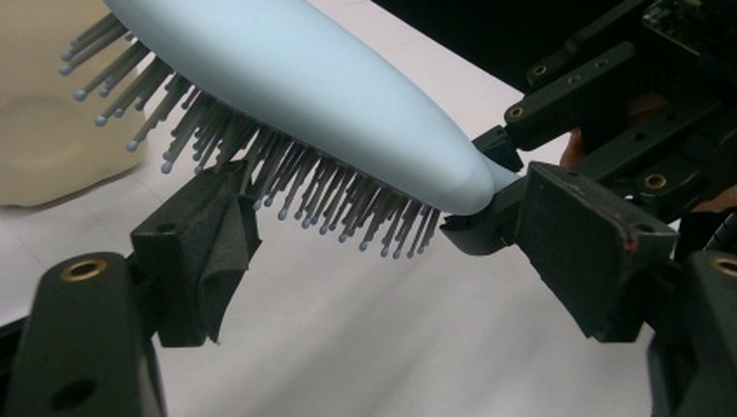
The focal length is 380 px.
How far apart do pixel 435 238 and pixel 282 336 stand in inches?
4.82

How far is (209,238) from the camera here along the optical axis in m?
0.08

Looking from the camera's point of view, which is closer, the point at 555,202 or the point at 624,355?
the point at 555,202

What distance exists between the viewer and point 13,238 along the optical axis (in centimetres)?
18.2

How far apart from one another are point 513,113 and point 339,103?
96 mm

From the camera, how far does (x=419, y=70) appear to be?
0.42 metres

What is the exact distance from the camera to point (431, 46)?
0.47 meters

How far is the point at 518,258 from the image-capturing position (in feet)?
0.89

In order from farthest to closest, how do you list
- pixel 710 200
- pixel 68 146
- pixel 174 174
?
pixel 174 174 > pixel 68 146 > pixel 710 200

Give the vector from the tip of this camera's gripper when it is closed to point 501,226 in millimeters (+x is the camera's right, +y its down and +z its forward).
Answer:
(43, 11, 29)

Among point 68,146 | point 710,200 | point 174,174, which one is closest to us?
point 710,200

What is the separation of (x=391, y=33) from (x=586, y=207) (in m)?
0.45

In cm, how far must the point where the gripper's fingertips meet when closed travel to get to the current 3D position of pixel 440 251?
15.7

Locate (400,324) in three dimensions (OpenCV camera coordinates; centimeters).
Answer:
(1.8, 6.4, 20.9)

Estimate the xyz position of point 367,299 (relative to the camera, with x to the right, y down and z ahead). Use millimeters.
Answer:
(-1, 51, 214)

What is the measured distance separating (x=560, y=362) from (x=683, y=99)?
165 mm

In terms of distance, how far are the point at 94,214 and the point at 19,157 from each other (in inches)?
1.76

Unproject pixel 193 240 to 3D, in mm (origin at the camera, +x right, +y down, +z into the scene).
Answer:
(-34, 6, 74)

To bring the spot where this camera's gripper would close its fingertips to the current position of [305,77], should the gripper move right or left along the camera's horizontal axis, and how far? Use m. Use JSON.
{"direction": "left", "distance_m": 0.019}

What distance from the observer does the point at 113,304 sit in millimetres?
60

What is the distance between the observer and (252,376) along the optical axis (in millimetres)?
171

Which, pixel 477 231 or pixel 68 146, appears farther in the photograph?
pixel 68 146

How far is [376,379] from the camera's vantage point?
18.6 cm

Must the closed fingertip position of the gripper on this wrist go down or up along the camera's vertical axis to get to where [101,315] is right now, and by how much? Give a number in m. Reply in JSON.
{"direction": "down", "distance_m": 0.021}

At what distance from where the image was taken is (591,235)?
0.08 m

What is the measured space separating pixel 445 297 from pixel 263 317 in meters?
0.11

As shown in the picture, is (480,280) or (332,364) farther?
(480,280)
